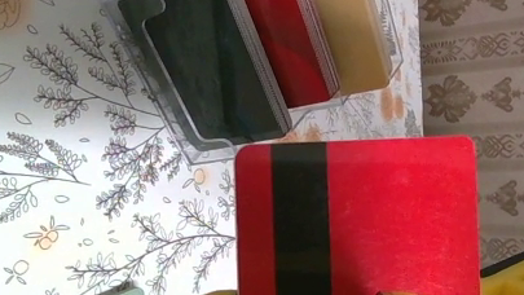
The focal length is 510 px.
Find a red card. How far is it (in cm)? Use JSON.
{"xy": [346, 223], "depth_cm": 9.3}
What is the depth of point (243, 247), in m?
0.092
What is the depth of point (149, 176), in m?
0.254
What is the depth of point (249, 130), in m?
0.261
